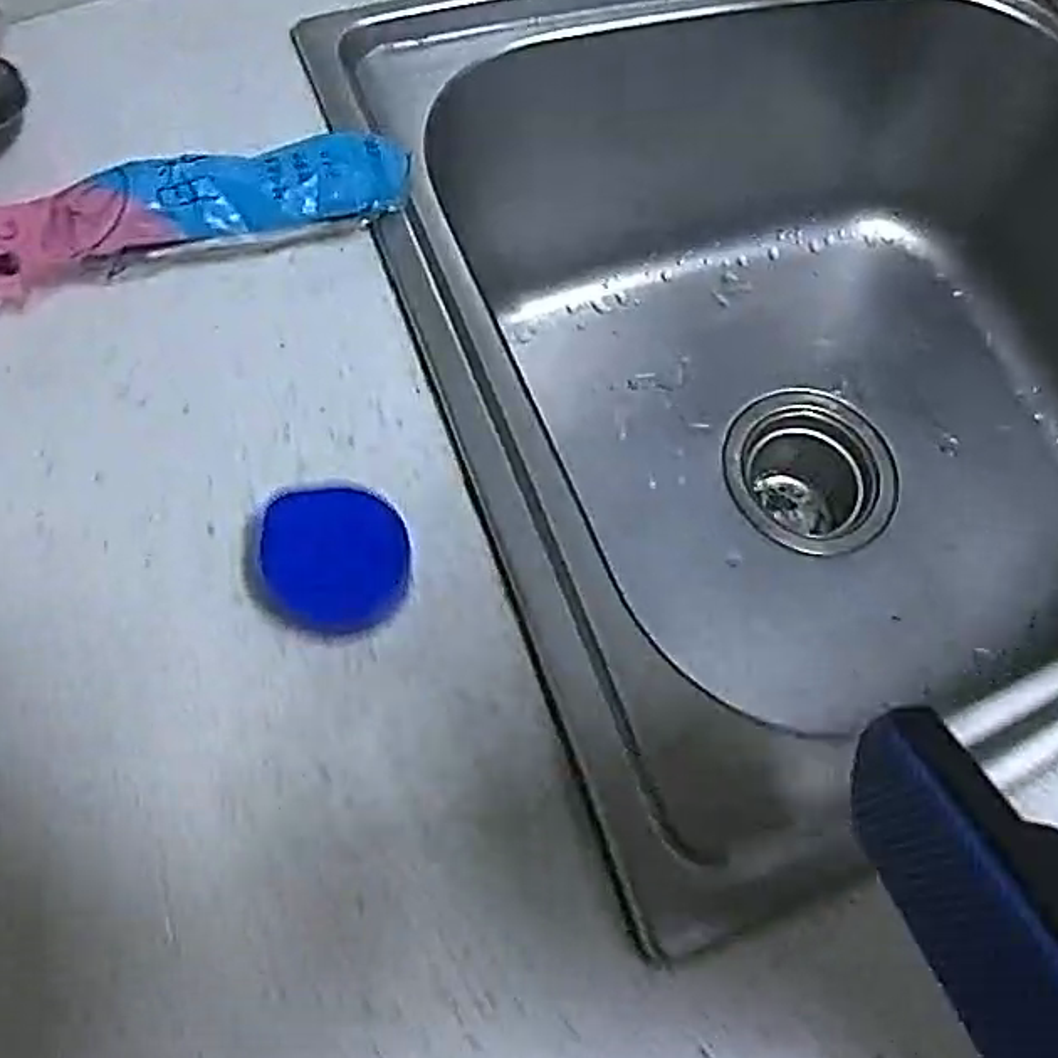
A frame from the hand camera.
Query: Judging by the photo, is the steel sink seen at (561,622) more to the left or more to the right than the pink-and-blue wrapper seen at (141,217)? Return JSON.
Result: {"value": "right"}
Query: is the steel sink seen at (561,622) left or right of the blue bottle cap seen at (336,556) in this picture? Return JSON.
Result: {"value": "right"}
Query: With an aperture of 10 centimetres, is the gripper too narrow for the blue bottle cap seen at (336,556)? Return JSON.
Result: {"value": false}
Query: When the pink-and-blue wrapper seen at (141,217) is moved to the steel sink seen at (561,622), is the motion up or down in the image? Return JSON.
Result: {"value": "down"}
